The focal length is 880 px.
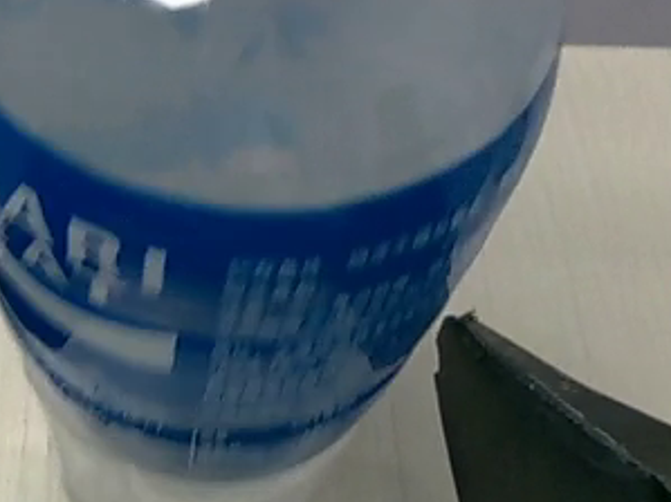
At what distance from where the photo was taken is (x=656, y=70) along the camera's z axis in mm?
305

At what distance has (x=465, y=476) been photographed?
0.454ft

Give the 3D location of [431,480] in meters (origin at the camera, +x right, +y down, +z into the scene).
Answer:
(0.024, 0.058, 0.226)

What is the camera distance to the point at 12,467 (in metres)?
0.21

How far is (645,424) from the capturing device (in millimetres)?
101

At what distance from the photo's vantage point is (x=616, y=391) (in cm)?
24.7

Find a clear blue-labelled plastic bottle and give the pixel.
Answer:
(245, 133)

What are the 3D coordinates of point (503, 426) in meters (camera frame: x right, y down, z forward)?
(0.022, 0.023, 0.119)

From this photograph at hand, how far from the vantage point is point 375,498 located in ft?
0.73

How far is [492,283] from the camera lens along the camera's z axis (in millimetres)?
255

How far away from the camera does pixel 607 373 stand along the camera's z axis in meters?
0.25
